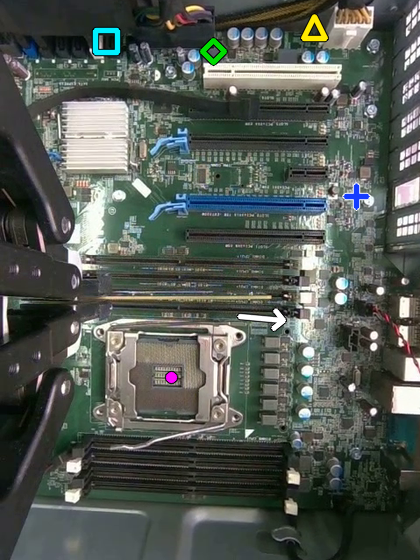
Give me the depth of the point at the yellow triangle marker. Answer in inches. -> ~8.7 in
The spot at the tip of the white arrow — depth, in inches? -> ~9.2 in
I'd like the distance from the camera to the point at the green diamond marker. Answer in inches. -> ~8.8 in
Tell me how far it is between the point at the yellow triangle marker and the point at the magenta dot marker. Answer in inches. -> ~9.8 in
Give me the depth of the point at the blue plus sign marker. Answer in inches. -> ~9.0 in
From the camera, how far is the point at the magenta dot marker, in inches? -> ~9.2 in
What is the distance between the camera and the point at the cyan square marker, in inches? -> ~8.8 in
